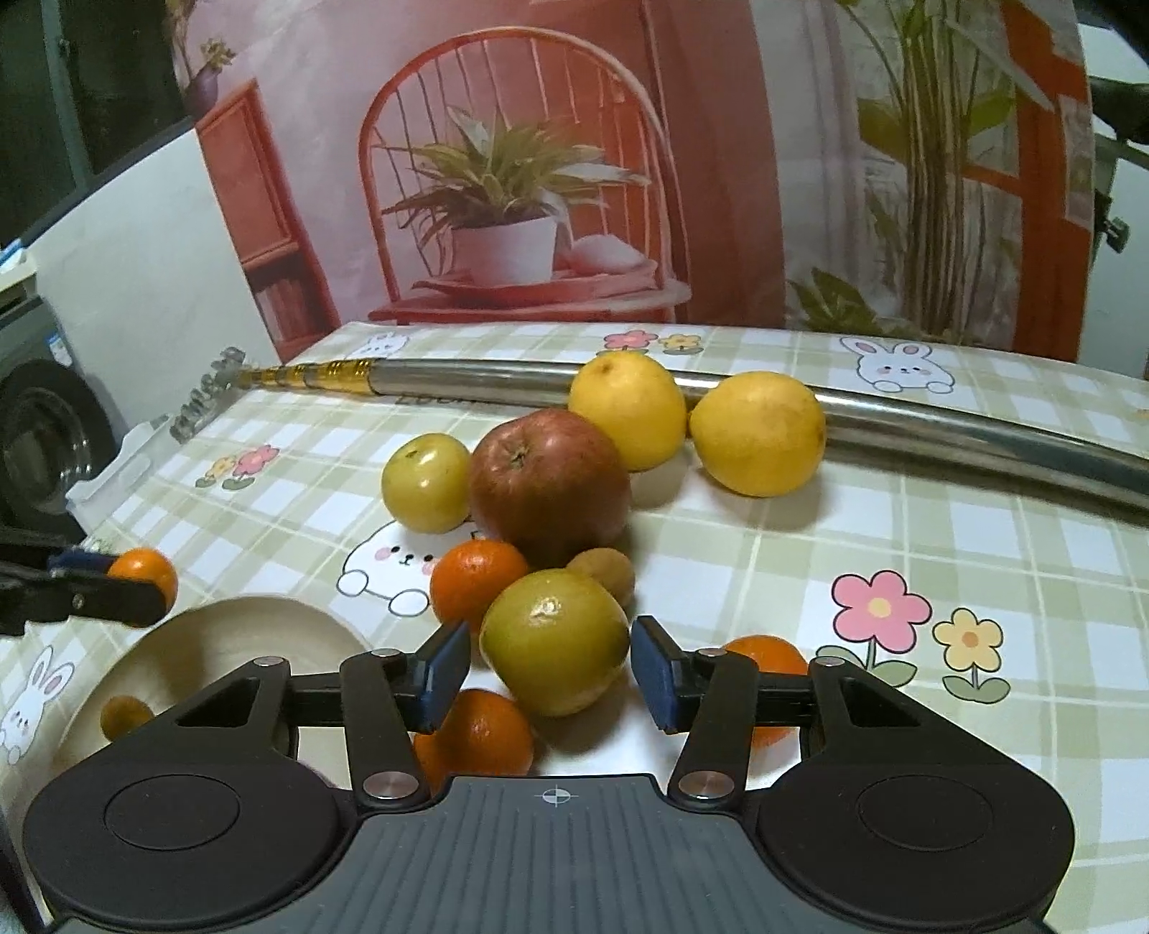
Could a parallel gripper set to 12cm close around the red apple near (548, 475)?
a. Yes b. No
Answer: a. Yes
